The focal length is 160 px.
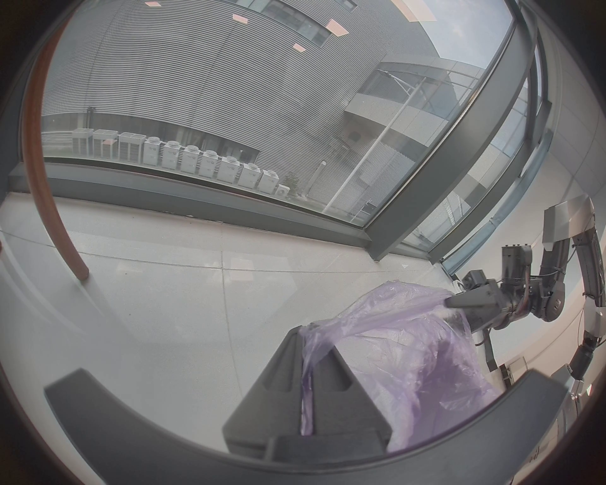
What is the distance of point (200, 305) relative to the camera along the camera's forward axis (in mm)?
240

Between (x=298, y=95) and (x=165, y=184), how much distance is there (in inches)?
14.79

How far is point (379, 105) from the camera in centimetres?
36.8

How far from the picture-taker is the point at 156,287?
21.2 cm

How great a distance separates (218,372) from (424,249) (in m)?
1.92

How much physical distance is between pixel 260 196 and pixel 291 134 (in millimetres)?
197

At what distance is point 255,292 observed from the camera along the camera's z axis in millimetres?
317

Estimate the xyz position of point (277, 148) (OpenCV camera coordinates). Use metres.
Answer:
(-0.067, -0.252, 0.397)

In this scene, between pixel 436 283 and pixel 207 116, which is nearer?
pixel 207 116

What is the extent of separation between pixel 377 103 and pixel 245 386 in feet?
2.35

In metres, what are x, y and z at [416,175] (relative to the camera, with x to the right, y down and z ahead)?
(0.483, -0.287, 0.579)

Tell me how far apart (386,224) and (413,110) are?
46.8 centimetres

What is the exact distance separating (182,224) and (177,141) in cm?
20.0

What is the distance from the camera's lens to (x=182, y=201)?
1.022 ft

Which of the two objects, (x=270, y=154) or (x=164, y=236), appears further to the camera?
(x=270, y=154)

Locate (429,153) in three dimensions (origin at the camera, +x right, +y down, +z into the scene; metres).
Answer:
(0.527, -0.371, 0.526)

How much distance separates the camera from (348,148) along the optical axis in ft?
1.49

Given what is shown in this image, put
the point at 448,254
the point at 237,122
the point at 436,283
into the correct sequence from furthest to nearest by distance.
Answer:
1. the point at 448,254
2. the point at 436,283
3. the point at 237,122

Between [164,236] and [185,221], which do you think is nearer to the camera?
[164,236]

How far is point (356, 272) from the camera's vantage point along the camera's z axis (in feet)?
1.90

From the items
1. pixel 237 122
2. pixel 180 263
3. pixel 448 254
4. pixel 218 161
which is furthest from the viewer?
pixel 448 254

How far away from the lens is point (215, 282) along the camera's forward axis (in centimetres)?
28.4

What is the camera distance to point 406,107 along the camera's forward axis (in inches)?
14.94
